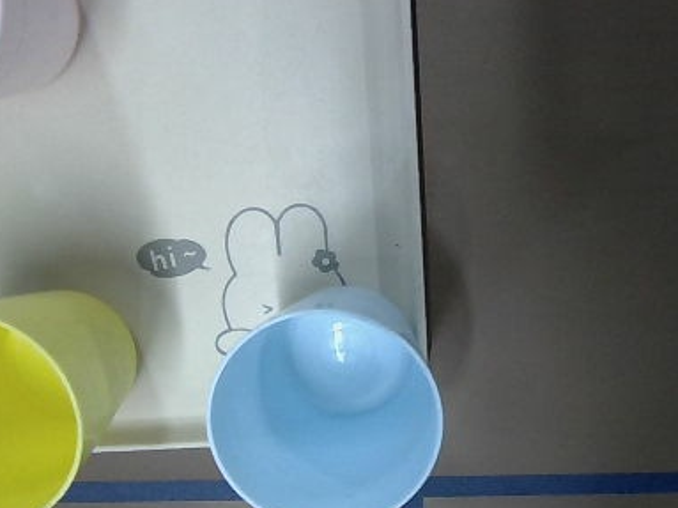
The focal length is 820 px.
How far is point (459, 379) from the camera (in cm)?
35.1
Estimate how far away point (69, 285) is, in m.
0.339
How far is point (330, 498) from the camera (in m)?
0.287
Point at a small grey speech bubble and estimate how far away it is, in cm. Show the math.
Position in the image: (167, 257)
Endpoints: (137, 258), (206, 258)
Size in the image = 206 − 137 = 69 px
True size ≈ 2.8 cm
Depth = focal length × true size ÷ size in the image = 820 × 2.8 ÷ 69 = 33.3 cm
